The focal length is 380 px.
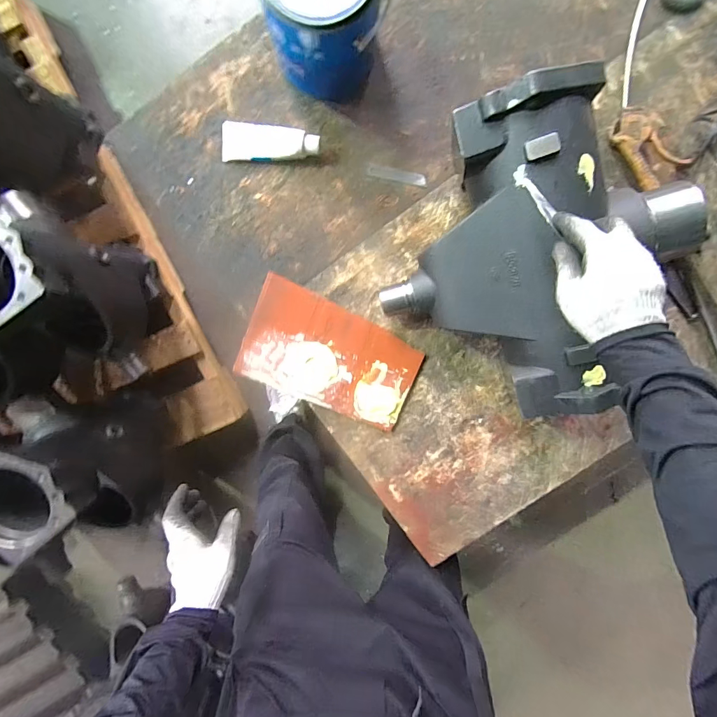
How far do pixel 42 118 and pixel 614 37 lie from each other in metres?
1.046

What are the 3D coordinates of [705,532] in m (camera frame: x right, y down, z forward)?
(0.248, 0.124, 0.265)

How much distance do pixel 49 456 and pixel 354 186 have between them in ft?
2.788

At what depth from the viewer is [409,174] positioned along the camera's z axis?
60.8cm

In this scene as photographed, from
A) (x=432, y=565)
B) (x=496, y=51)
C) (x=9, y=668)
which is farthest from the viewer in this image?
(x=9, y=668)

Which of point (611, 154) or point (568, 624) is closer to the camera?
point (611, 154)

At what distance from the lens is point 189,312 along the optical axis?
41.07 inches

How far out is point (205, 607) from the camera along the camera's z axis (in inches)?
17.74

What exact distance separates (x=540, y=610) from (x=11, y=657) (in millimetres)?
1762

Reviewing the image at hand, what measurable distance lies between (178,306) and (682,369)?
3.419 ft

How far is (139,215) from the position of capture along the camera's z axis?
987 mm

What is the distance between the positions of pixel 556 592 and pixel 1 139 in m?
1.863

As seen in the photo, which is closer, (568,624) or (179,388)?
(179,388)

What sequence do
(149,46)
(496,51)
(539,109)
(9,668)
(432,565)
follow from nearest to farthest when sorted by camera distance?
1. (539,109)
2. (496,51)
3. (432,565)
4. (149,46)
5. (9,668)

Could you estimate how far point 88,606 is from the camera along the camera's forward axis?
1.273 metres

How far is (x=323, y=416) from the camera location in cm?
67.9

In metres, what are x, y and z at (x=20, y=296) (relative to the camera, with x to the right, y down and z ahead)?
(-0.524, -0.097, 0.588)

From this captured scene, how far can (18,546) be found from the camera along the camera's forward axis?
0.657m

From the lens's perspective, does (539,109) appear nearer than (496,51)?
Yes

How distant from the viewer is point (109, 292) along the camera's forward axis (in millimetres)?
769

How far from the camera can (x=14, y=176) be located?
727 mm

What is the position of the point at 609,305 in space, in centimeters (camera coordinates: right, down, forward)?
(22.9, -4.8, 34.0)

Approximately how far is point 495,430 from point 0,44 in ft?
3.838
